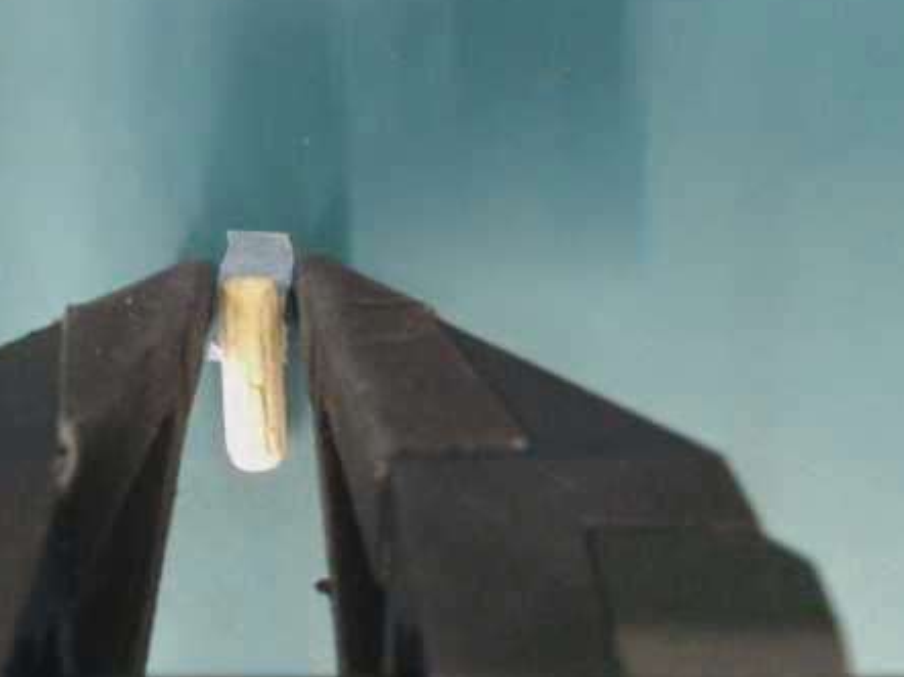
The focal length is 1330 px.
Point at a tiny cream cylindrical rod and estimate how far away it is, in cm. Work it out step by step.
Location: (254, 373)
Endpoints: (245, 471), (254, 232)
Size in the image = sqrt((254 - 245)^2 + (471 - 232)^2) = 239 px
Real size ≈ 3.3 cm
Depth = focal length * real size / size in the image = 1330 * 3.3 / 239 = 18.4 cm
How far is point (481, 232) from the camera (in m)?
0.182
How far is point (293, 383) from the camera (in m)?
0.188
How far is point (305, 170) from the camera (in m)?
0.181
